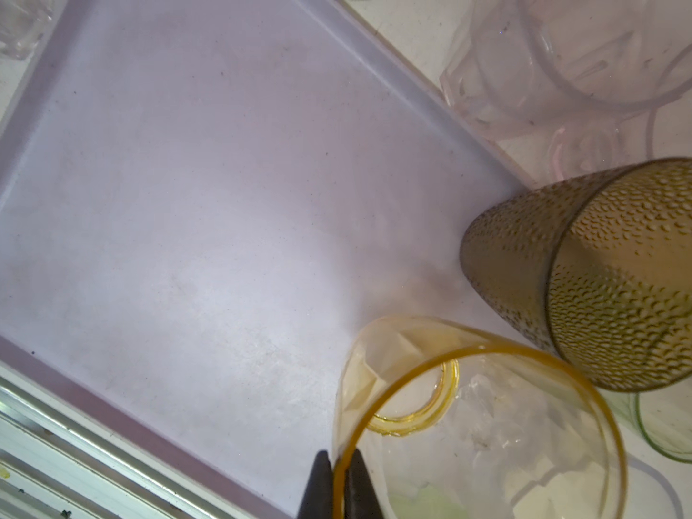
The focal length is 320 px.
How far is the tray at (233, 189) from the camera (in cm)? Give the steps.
Physical span ≈ 27.4 cm
Edges: (127, 437), (373, 38)
Span in the image = √((373 - 127)² + (437 - 38)²) = 469 px
Depth = focal length × physical span / span in the image = 320 × 27.4 / 469 = 18.7 cm
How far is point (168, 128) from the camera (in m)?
0.18
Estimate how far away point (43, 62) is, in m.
0.17
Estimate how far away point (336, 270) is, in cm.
20.4
